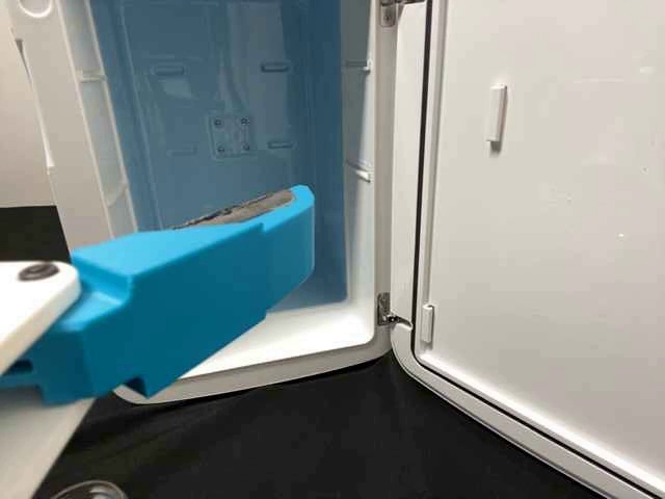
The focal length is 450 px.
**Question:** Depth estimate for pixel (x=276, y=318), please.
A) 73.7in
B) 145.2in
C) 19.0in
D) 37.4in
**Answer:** C

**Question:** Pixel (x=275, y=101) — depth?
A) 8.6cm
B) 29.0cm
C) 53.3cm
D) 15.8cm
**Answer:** C

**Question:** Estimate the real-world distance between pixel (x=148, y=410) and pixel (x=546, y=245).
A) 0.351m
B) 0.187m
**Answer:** A

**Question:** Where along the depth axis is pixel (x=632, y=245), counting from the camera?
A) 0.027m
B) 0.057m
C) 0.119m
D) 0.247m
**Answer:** D

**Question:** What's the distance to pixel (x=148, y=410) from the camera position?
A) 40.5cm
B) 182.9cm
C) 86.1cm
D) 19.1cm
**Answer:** A

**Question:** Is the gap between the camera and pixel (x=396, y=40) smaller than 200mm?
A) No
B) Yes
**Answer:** A

